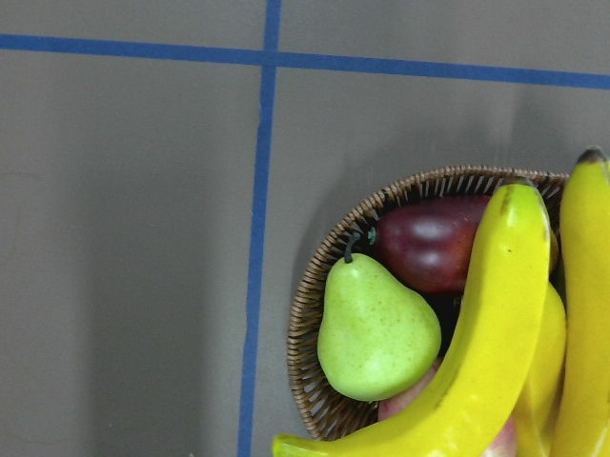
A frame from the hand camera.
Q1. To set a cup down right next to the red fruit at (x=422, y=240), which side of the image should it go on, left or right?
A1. Right.

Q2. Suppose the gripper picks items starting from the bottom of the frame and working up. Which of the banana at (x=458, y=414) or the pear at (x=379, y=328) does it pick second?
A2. The pear.

